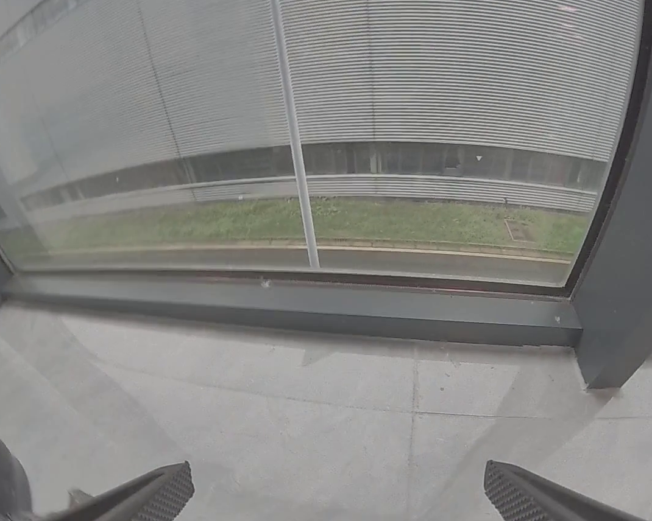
Estimate how far from the lens the surface at (165, 377) is.

0.432 meters

Estimate the extra distance from the camera to the surface at (406, 232) compared with the surface at (252, 503).

0.169 meters

please estimate depth for the surface at (576, 111)

0.302 meters

Find the difference in distance from the camera, the surface at (134, 148) versus the surface at (323, 120).

0.067 meters

Checking: how far is the surface at (42, 248) from my camera right now?

0.645 meters

If I drew a straight line from the surface at (134, 148) to the surface at (42, 248), how long would it be?

0.472 meters

